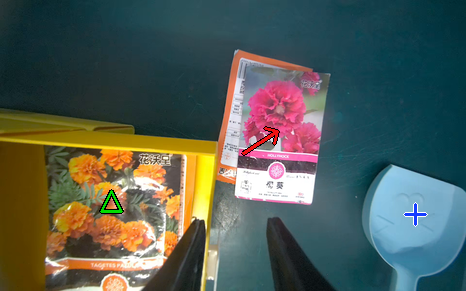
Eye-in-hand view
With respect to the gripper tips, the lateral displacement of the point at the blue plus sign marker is 10.9 inches to the right.
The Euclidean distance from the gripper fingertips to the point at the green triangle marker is 4.9 inches.
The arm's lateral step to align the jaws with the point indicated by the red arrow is 2.3 inches to the right.
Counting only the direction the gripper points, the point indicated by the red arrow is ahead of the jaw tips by 5.9 inches.
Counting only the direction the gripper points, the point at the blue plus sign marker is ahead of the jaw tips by 4.6 inches.
